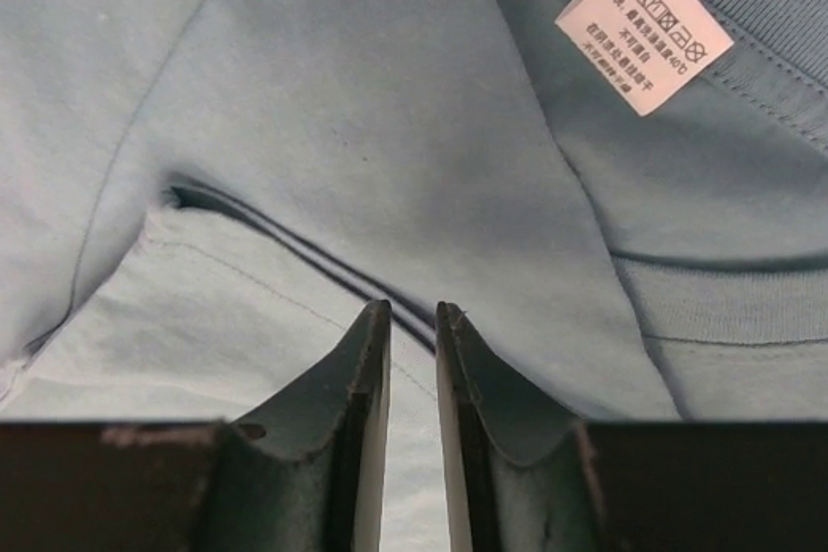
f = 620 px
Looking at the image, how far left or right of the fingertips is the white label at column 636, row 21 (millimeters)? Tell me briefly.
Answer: Should be 40 mm right.
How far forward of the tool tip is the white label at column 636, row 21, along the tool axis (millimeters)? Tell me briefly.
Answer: 17 mm.
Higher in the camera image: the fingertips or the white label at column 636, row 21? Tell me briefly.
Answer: In the camera image, the white label at column 636, row 21 appears higher than the fingertips.
